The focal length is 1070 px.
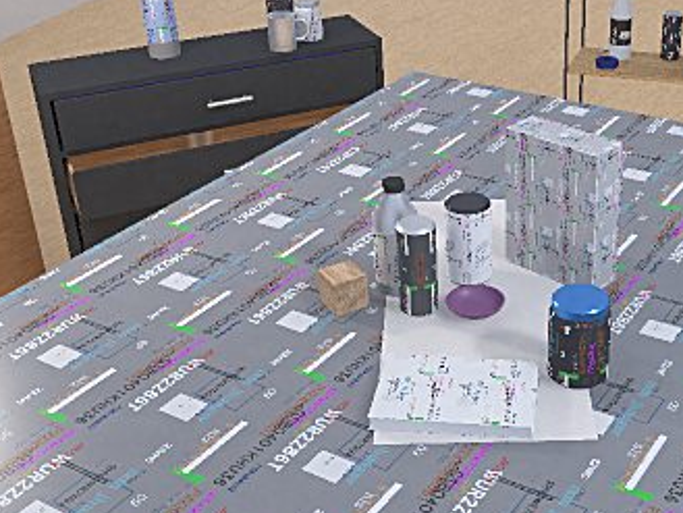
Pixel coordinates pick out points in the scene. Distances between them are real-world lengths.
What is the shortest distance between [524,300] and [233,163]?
1.30m

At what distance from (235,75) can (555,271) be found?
4.374ft

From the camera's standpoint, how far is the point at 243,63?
8.633 feet

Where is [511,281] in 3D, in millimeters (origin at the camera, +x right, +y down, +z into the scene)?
(244, 36, 1521)

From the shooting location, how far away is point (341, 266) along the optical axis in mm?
1493

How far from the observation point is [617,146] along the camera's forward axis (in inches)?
54.83

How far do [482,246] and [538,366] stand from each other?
9.49 inches

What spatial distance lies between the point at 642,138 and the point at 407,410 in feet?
3.03

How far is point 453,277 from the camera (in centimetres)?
151.8

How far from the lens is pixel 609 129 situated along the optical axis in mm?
1977

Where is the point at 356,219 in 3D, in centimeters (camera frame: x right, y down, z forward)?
(2.4, -6.0, 172.7)

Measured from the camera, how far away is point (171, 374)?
138.6 centimetres

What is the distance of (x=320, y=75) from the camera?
8.865ft

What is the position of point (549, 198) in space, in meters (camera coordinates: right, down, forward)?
(0.286, -0.080, 1.460)

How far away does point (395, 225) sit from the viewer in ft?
4.76

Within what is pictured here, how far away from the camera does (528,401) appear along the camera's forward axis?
1244 millimetres
